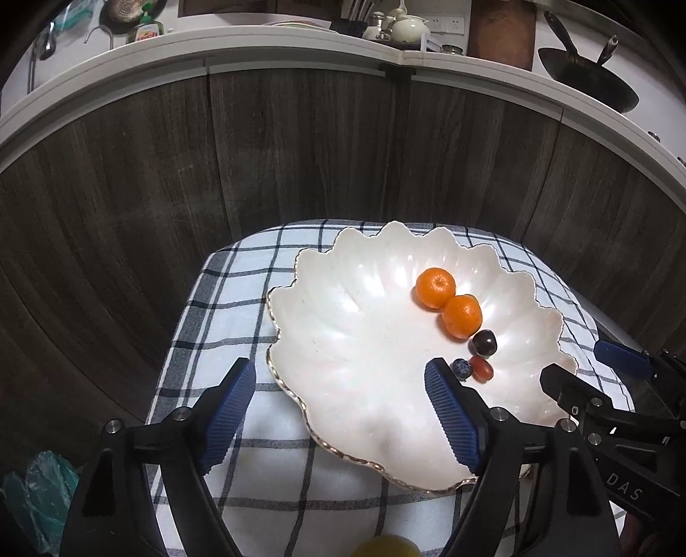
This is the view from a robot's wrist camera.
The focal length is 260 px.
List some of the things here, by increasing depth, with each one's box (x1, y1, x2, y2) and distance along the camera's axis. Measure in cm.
1. dark cherry: [469, 356, 494, 383], 21.4 cm
2. blueberry: [450, 359, 473, 381], 21.8 cm
3. blueberry: [471, 329, 497, 357], 23.2 cm
4. white scalloped bowl: [267, 222, 578, 494], 25.2 cm

